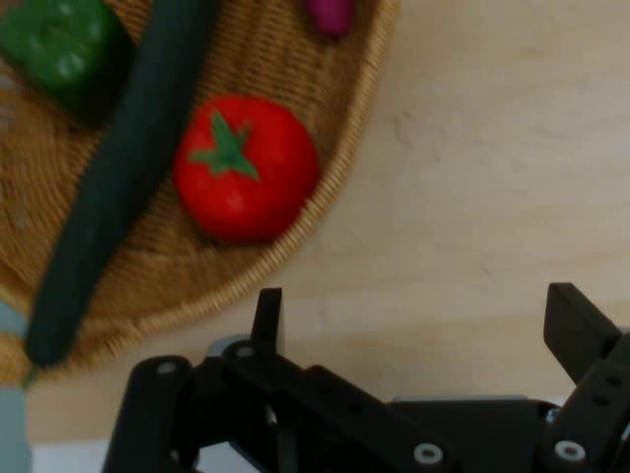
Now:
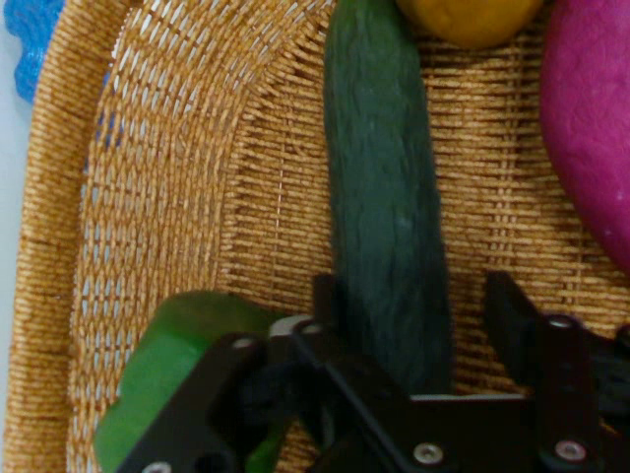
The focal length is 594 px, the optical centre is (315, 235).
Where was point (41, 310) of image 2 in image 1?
out of view
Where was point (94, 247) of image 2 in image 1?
out of view
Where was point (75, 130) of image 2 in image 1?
out of view
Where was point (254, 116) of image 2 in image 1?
out of view
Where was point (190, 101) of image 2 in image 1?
out of view
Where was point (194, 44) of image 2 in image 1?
out of view
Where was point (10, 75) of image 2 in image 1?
out of view
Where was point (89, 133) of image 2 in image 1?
out of view
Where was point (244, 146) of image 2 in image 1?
out of view
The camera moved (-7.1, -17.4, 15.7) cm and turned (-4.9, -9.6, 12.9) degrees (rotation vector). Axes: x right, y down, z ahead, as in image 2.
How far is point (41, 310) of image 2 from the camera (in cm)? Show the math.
Same point in image 1: out of view, so can't triangulate
Depth ≈ 23.1 cm
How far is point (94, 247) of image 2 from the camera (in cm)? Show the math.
Same point in image 1: out of view, so can't triangulate
Depth ≈ 24.8 cm
